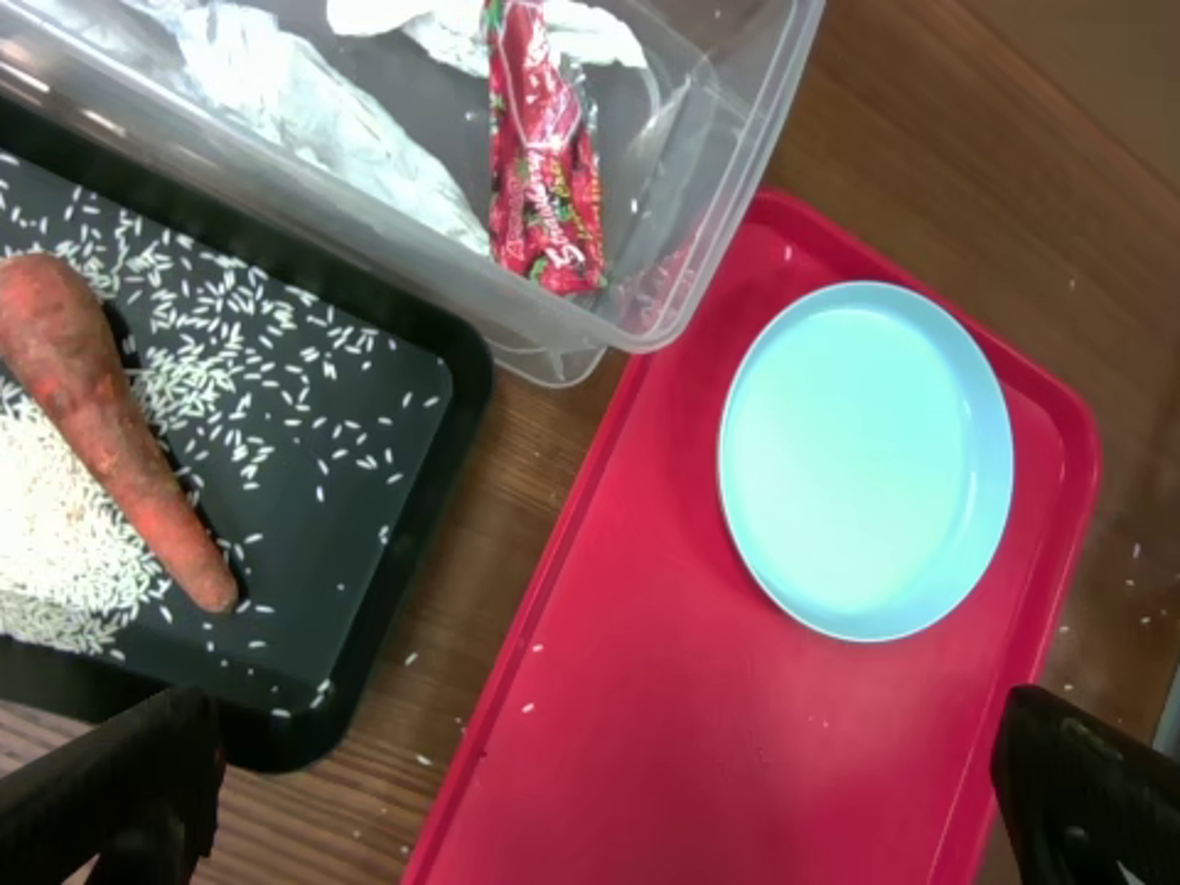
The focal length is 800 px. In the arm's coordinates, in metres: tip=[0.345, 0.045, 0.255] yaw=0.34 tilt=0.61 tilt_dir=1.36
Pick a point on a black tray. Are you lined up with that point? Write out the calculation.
Black tray: at (330, 578)
Where the gripper would land if lowered vertically: (401, 556)
Error right in the image ≈ -0.028 m
Error up in the image ≈ -0.009 m
Image right, in the arm's axes = (cos(yaw), sin(yaw)) = (cos(0.34), sin(0.34)) = (0.943, 0.333)
Image up, in the arm's axes = (-sin(yaw), cos(yaw)) = (-0.333, 0.943)
Move = error right × image right + error up × image up = -0.028 × (0.943, 0.333) + (-0.009) × (-0.333, 0.943) = (-0.023, -0.018) m
Goal = tip + move = (0.345, 0.045) + (-0.023, -0.018) = (0.322, 0.027) m
Length of the move = √((-0.023)² + (-0.018)²) = 0.029 m
Lined up (within 0.02 m)? 0.029 ≥ 0.02, so no
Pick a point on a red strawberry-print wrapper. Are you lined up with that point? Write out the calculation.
Red strawberry-print wrapper: at (544, 222)
Where the gripper would land if lowered vertically: (401, 556)
Error right in the image ≈ 0.059 m
Error up in the image ≈ 0.148 m
Image right, in the arm's axes = (cos(yaw), sin(yaw)) = (cos(0.34), sin(0.34)) = (0.943, 0.333)
Image up, in the arm's axes = (-sin(yaw), cos(yaw)) = (-0.333, 0.943)
Move = error right × image right + error up × image up = 0.059 × (0.943, 0.333) + 0.148 × (-0.333, 0.943) = (0.006, 0.159) m
Goal = tip + move = (0.345, 0.045) + (0.006, 0.159) = (0.351, 0.204) m
Length of the move = √(0.006² + 0.159²) = 0.159 m
Lined up (within 0.02 m)? 0.159 ≥ 0.02, so no
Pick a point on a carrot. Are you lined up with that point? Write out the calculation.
Carrot: at (40, 315)
Where the gripper would land if lowered vertically: (401, 556)
Error right in the image ≈ -0.125 m
Error up in the image ≈ 0.087 m
Image right, in the arm's axes = (cos(yaw), sin(yaw)) = (cos(0.34), sin(0.34)) = (0.943, 0.333)
Image up, in the arm's axes = (-sin(yaw), cos(yaw)) = (-0.333, 0.943)
Move = error right × image right + error up × image up = -0.125 × (0.943, 0.333) + 0.087 × (-0.333, 0.943) = (-0.147, 0.040) m
Goal = tip + move = (0.345, 0.045) + (-0.147, 0.040) = (0.198, 0.085) m
Length of the move = √((-0.147)² + 0.040²) = 0.152 m
Lined up (within 0.02 m)? 0.152 ≥ 0.02, so no
